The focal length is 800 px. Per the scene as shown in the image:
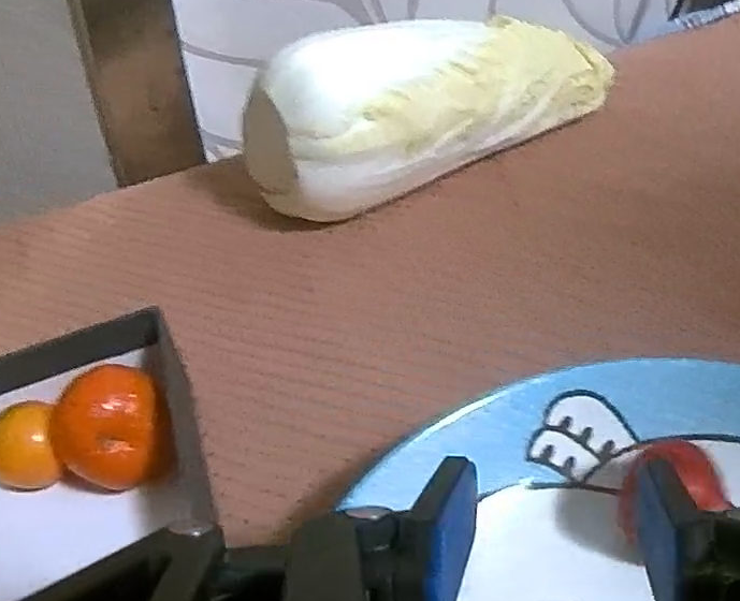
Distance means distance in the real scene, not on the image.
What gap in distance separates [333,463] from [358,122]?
0.146 m

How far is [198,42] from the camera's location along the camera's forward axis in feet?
1.646

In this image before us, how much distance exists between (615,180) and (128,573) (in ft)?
1.103

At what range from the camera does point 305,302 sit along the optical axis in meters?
0.339

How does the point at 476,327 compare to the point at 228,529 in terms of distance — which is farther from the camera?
the point at 476,327

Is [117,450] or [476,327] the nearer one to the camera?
[117,450]

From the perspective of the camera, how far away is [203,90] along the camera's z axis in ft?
1.712

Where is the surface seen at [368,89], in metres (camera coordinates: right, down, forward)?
(-0.002, -0.091, 0.341)

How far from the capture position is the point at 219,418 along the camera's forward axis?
0.294 m

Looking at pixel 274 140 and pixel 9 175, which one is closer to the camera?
pixel 274 140

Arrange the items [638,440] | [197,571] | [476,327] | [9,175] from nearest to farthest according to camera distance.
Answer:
[197,571]
[638,440]
[476,327]
[9,175]

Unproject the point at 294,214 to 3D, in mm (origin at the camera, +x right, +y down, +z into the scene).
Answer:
(-35, -39, 371)

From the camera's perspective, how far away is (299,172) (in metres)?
0.346

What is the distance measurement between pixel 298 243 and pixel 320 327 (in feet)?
0.196

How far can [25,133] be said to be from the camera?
0.438 meters

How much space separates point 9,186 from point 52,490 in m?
0.245

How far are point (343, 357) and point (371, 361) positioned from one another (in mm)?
11

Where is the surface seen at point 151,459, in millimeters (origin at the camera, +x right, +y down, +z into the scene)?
(-75, 52, 260)

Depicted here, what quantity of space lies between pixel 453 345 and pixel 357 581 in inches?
8.69

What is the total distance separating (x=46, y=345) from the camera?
0.278 m

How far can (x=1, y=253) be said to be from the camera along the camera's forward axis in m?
0.403

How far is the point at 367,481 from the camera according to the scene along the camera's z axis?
0.221 m

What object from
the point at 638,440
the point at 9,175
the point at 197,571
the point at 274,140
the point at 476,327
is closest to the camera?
the point at 197,571
